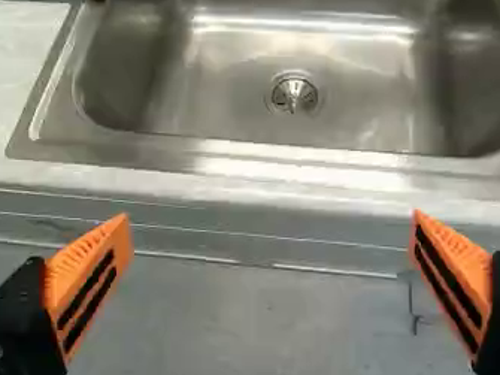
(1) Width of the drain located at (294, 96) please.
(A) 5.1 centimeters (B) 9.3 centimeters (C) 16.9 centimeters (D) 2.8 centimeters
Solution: B
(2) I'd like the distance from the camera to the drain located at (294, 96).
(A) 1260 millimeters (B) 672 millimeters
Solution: B
